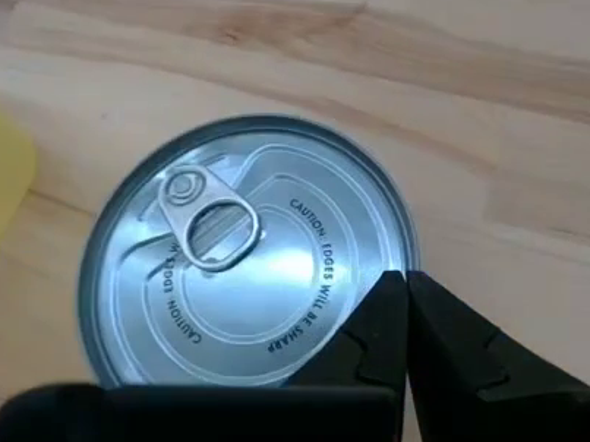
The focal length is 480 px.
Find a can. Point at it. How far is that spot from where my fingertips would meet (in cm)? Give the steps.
Where the fingertips would meet: at (405, 289), depth ≈ 10.9 cm
Can: at (252, 230), depth ≈ 13.7 cm
Ahead = object depth − fingertip depth = 13.7 − 10.9 = 2.8 cm
Right of the fingertips ≈ -4.1 cm
Down from the fingertips ≈ -1.2 cm
Total distance = √(ahead² + right² + down²) = √(2.8² + (-4.1)² + (-1.2)²) = 5.1 cm
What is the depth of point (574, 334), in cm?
14.1
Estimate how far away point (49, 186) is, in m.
0.172
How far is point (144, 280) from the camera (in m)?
0.137
